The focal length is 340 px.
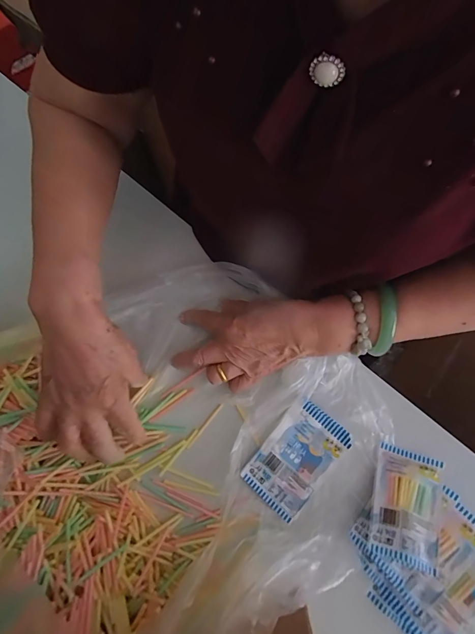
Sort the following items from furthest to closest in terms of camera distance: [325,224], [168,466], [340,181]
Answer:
[168,466] → [325,224] → [340,181]

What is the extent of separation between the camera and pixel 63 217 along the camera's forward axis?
1.065ft

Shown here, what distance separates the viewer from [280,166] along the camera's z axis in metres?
0.25

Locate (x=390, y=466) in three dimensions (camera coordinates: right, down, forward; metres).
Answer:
(0.162, 0.158, 0.362)

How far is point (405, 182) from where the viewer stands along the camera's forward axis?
21.7cm

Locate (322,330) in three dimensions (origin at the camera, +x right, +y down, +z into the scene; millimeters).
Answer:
(83, 13, 333)

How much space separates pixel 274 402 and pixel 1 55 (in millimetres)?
1009

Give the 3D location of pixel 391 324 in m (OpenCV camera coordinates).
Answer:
(0.145, 0.007, 0.323)

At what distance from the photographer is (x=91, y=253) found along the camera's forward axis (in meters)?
0.32

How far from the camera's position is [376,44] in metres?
0.17

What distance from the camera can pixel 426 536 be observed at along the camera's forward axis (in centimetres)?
32.6

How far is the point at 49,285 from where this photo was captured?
29.9 cm

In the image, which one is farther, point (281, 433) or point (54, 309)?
point (281, 433)

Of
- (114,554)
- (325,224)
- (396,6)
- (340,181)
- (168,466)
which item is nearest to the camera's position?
(396,6)

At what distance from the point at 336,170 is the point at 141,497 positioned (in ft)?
1.19

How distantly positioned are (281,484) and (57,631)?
0.746 feet

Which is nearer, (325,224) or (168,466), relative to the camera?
(325,224)

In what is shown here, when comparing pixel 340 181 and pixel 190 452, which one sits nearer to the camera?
pixel 340 181

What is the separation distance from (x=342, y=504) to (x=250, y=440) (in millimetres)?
115

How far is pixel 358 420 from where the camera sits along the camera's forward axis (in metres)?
0.37

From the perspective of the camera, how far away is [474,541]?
0.33 meters

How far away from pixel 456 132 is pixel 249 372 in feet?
0.86
